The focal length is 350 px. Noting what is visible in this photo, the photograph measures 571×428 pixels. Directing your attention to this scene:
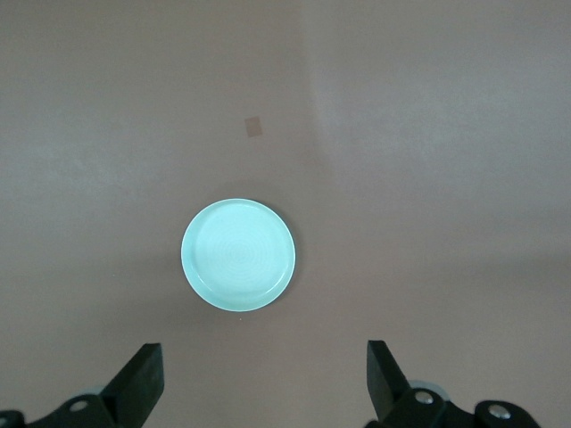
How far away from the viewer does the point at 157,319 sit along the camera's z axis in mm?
592

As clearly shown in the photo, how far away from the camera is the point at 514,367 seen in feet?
1.872

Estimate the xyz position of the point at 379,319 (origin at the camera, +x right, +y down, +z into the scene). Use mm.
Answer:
(152, 169, 574)

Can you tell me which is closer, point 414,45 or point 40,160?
point 414,45

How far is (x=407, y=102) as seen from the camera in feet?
1.759

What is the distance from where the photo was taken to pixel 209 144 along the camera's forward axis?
1.830 ft

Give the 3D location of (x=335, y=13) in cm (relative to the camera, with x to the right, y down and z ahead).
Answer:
(7.2, -31.4, 52.8)

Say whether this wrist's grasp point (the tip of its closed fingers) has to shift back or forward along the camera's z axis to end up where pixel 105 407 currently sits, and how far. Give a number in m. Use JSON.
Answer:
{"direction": "back", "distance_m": 0.058}

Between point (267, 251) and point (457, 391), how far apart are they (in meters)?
0.400

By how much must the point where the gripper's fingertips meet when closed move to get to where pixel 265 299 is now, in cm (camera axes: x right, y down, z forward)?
(-2.7, 7.2, 40.7)

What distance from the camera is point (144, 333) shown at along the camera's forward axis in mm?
596

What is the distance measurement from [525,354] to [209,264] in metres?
0.545

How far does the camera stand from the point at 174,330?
593 millimetres

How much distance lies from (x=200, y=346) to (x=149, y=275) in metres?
0.149

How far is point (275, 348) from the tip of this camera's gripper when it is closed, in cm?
45.3

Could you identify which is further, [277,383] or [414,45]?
[277,383]

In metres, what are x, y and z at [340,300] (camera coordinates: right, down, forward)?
(0.086, 0.138, 0.574)

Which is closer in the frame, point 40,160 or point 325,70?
point 325,70

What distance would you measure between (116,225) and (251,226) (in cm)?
22.9

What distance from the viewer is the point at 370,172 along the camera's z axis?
55.0cm

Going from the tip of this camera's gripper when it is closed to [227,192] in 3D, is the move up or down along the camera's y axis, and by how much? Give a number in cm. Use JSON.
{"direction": "up", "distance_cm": 10.4}

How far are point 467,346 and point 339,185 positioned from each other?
1.122ft

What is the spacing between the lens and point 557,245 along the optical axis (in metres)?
0.542

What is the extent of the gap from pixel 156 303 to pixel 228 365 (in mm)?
163

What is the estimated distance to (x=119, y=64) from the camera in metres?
0.551
